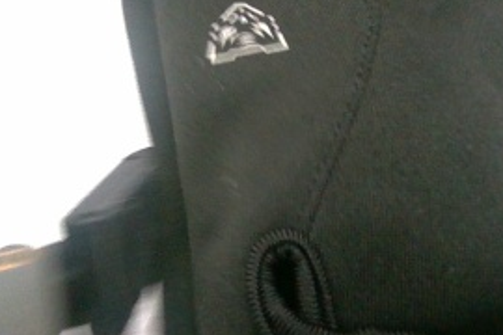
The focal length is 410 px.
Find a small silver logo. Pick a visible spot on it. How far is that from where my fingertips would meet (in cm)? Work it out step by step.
Where the fingertips would meet: at (328, 189), depth ~ 11.2 cm
Small silver logo: at (244, 34), depth ~ 8.2 cm
Ahead = object depth - fingertip depth = 8.2 - 11.2 = -3.0 cm
Right of the fingertips ~ -2.0 cm
Down from the fingertips ~ -3.2 cm
Total distance = sqrt(ahead**2 + right**2 + down**2) = sqrt((-3.0)**2 + (-2.0)**2 + (-3.2)**2) = 4.8 cm
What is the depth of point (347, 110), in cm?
7.7
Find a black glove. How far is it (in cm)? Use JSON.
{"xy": [345, 183], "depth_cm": 7.4}
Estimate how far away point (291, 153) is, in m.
0.08
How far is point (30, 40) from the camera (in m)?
0.12
